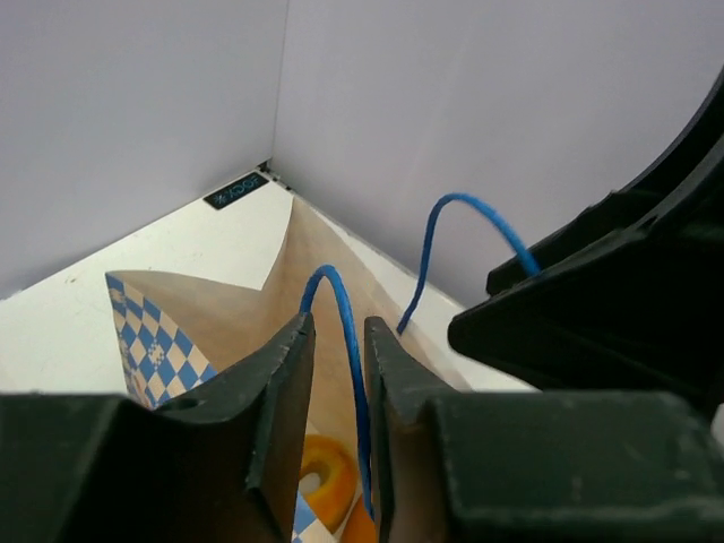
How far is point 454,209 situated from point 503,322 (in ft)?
1.541

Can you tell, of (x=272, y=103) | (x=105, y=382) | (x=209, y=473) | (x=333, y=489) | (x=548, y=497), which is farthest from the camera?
(x=272, y=103)

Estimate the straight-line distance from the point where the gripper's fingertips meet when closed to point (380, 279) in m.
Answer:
0.477

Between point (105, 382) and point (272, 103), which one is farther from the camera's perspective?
point (272, 103)

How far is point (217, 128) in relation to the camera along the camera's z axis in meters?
0.607

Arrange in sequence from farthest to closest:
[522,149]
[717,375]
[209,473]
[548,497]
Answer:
[522,149]
[717,375]
[209,473]
[548,497]

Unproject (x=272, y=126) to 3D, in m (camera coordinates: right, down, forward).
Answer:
(-0.129, -0.237, 0.701)

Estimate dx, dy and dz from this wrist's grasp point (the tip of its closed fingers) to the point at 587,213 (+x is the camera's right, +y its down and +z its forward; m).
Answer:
(0.096, -0.041, 0.021)

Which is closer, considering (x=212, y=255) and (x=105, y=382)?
(x=105, y=382)

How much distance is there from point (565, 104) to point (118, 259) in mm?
545

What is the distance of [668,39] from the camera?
38.6 cm

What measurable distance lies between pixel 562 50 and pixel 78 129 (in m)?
0.492

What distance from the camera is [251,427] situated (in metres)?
0.074

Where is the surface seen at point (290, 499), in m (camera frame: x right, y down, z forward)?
(-0.017, 0.059, 0.116)

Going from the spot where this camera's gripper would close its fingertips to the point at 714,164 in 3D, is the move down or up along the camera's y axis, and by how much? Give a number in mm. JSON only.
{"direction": "up", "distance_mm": 41}

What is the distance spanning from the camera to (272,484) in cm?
8.9

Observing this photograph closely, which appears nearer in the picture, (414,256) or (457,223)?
(457,223)

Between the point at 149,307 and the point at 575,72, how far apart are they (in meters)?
0.446

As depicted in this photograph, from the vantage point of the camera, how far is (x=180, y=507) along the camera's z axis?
5.0cm

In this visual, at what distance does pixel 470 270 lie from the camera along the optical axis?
0.631 m

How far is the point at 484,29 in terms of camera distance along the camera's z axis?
46.3cm

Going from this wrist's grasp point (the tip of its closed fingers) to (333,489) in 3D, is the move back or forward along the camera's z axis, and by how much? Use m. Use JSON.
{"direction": "forward", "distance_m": 0.263}

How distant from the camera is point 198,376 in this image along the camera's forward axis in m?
0.208

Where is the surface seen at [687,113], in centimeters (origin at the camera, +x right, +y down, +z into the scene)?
(30.8, -14.9, 40.5)

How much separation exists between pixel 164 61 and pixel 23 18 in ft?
0.463

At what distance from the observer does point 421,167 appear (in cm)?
59.2

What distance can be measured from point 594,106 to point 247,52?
1.367 ft
